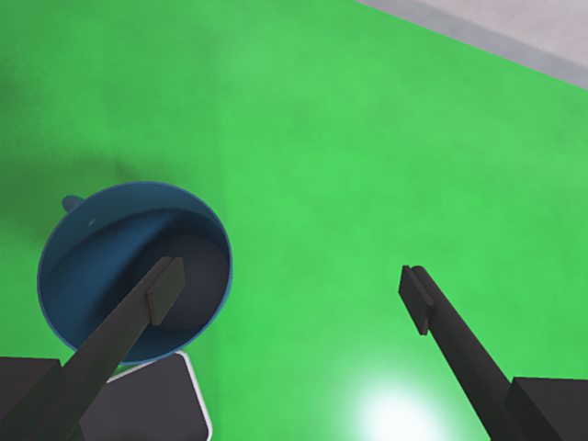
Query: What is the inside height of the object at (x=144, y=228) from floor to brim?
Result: 0.119 meters
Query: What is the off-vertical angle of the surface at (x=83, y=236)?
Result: 1 deg
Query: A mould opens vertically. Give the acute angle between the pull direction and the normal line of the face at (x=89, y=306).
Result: 88 deg
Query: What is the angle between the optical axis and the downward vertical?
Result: 17 deg
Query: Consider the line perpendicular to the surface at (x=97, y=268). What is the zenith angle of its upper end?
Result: 88 deg
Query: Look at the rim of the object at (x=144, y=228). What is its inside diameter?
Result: 0.089 meters
